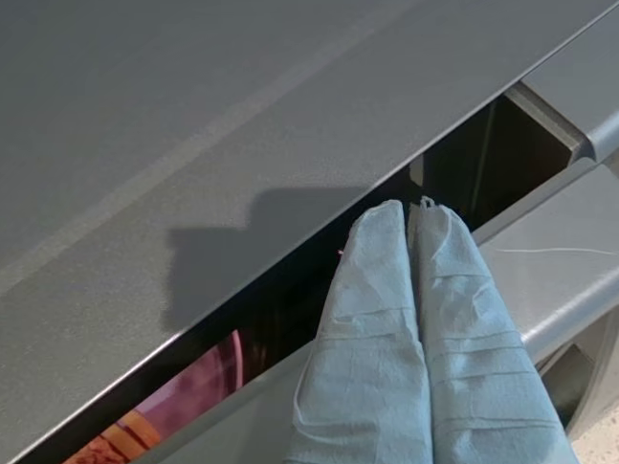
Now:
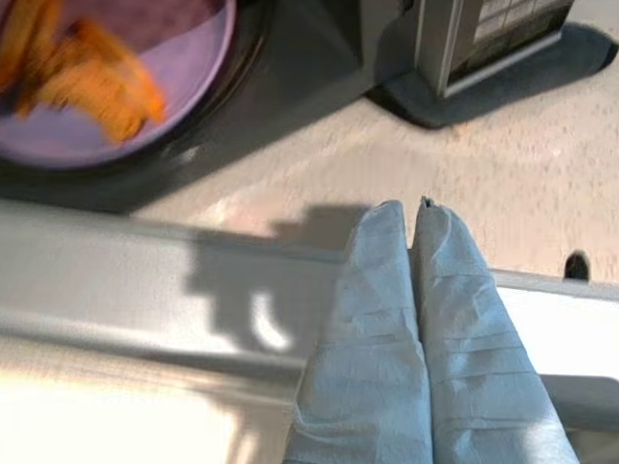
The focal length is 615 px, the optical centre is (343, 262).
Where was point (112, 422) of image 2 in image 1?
out of view
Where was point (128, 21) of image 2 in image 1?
hidden
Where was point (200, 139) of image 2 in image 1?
out of view
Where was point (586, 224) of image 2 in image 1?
out of view
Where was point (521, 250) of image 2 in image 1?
out of view
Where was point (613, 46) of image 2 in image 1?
out of view
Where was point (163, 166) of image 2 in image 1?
out of view
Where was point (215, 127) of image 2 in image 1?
out of view
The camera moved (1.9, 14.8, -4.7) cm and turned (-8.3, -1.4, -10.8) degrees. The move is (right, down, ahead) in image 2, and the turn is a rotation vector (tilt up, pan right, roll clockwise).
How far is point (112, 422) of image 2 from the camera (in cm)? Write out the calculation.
In image 1: out of view, so can't triangulate
Estimated depth ≈ 42.7 cm
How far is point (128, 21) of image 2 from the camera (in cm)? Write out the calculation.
In image 1: hidden, so can't triangulate
Estimated depth ≈ 42.6 cm
